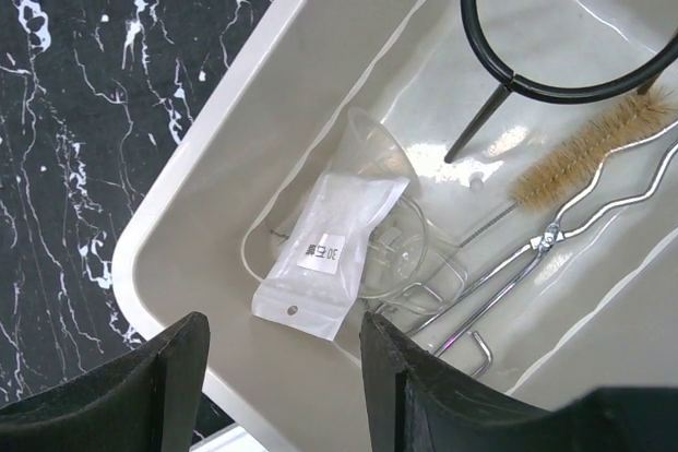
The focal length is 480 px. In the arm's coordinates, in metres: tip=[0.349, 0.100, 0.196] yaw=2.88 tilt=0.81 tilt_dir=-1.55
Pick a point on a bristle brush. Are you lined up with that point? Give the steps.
Bristle brush: at (597, 147)
Where the gripper would land if it went straight down: (339, 283)
Error right in the image ≈ 0.133 m
Error up in the image ≈ 0.071 m
Image right, in the arm's axes = (cos(yaw), sin(yaw)) = (cos(2.88), sin(2.88)) = (-0.966, 0.259)
Image up, in the arm's axes = (-sin(yaw), cos(yaw)) = (-0.259, -0.966)
Move = error right × image right + error up × image up = 0.133 × (-0.966, 0.259) + 0.071 × (-0.259, -0.966) = (-0.147, -0.034) m
Goal = tip + move = (0.349, 0.100) + (-0.147, -0.034) = (0.202, 0.066) m
Distance to move = √((-0.147)² + (-0.034)²) = 0.151 m
Lined up (within 0.02 m)? 0.151 ≥ 0.02, so no
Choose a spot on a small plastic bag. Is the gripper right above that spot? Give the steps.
Small plastic bag: at (324, 251)
Where the gripper would land if it went straight down: (339, 283)
Error right in the image ≈ -0.010 m
Error up in the image ≈ 0.015 m
Image right, in the arm's axes = (cos(yaw), sin(yaw)) = (cos(2.88), sin(2.88)) = (-0.966, 0.259)
Image up, in the arm's axes = (-sin(yaw), cos(yaw)) = (-0.259, -0.966)
Move = error right × image right + error up × image up = -0.010 × (-0.966, 0.259) + 0.015 × (-0.259, -0.966) = (0.006, -0.017) m
Goal = tip + move = (0.349, 0.100) + (0.006, -0.017) = (0.355, 0.083) m
Distance to move = √(0.006² + (-0.017)²) = 0.018 m
Lined up (within 0.02 m)? 0.018 < 0.02, so yes
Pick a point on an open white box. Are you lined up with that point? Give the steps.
Open white box: at (204, 186)
Where the gripper would land if it went straight down: (339, 283)
Error right in the image ≈ -0.054 m
Error up in the image ≈ 0.047 m
Image right, in the arm's axes = (cos(yaw), sin(yaw)) = (cos(2.88), sin(2.88)) = (-0.966, 0.259)
Image up, in the arm's axes = (-sin(yaw), cos(yaw)) = (-0.259, -0.966)
Move = error right × image right + error up × image up = -0.054 × (-0.966, 0.259) + 0.047 × (-0.259, -0.966) = (0.040, -0.059) m
Goal = tip + move = (0.349, 0.100) + (0.040, -0.059) = (0.389, 0.041) m
Distance to move = √(0.040² + (-0.059)²) = 0.071 m
Lined up (within 0.02 m)? 0.071 ≥ 0.02, so no
